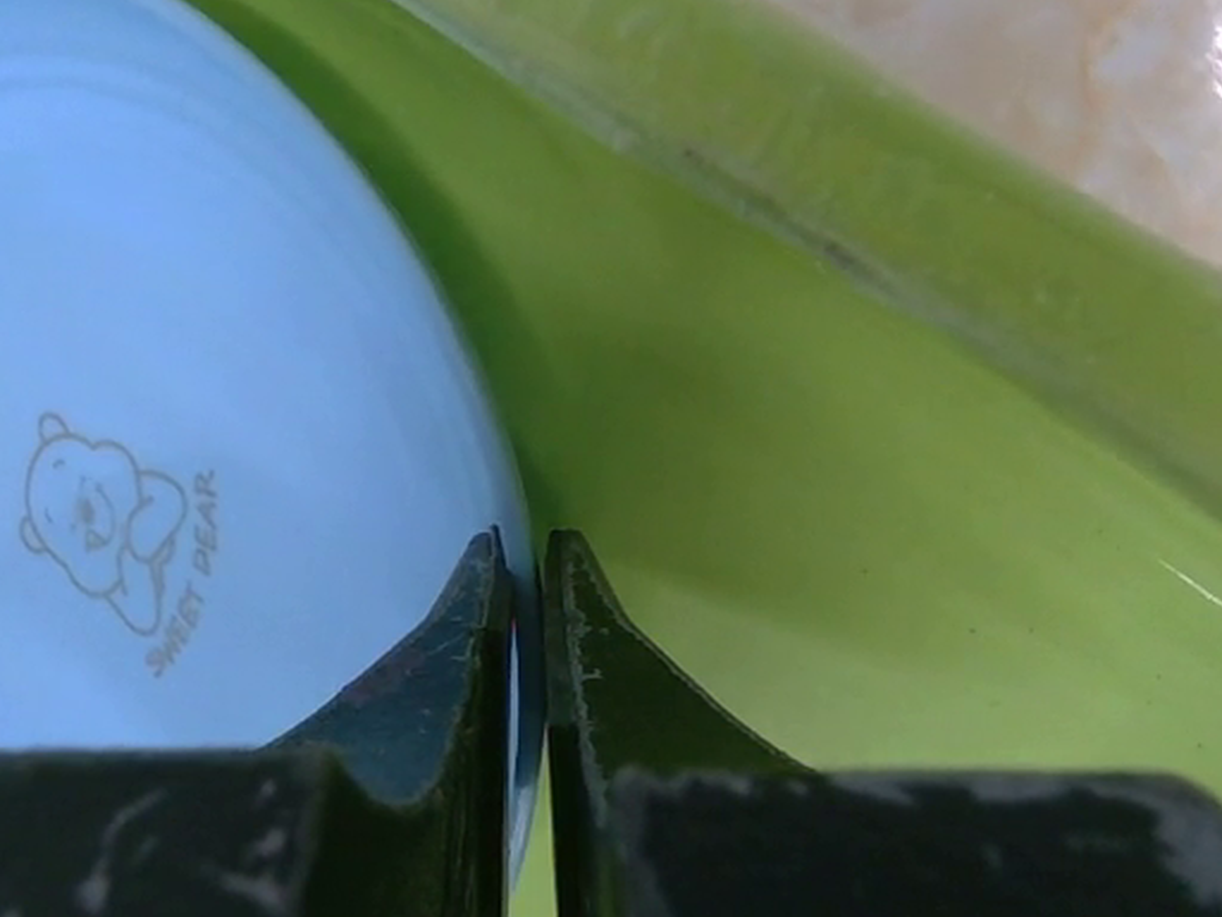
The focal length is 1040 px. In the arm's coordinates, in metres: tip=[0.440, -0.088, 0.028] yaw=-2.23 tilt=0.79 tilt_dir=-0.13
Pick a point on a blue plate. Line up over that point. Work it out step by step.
Blue plate: at (68, 469)
Spot straight below the gripper: (547, 545)
Offset right in the picture ≈ -0.097 m
Offset up in the picture ≈ 0.001 m
Picture right, in the arm's axes = (cos(yaw), sin(yaw)) = (cos(-2.23), sin(-2.23)) = (-0.612, -0.790)
Picture up, in the arm's axes = (-sin(yaw), cos(yaw)) = (0.790, -0.612)
Move = offset right · picture right + offset up · picture up = -0.097 · (-0.612, -0.790) + 0.001 · (0.790, -0.612) = (0.060, 0.076) m
Goal = tip + move = (0.440, -0.088) + (0.060, 0.076) = (0.500, -0.012) m
Length of the move = √(0.060² + 0.076²) = 0.097 m
Lined up already (within 0.02 m)? 0.097 ≥ 0.02, so no
